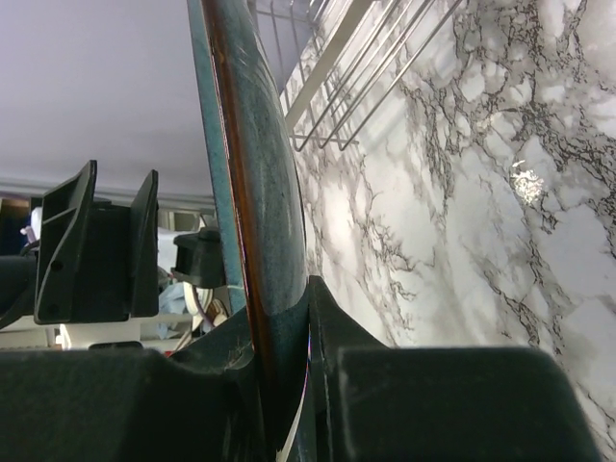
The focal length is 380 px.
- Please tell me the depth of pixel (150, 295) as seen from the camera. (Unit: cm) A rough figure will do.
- about 31 cm
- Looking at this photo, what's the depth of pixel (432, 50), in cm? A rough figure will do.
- about 35 cm
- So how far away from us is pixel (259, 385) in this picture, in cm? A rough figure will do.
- about 9 cm
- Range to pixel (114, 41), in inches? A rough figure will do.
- about 22 in
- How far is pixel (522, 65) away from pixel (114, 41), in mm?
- about 555 mm
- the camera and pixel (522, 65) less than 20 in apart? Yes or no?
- yes
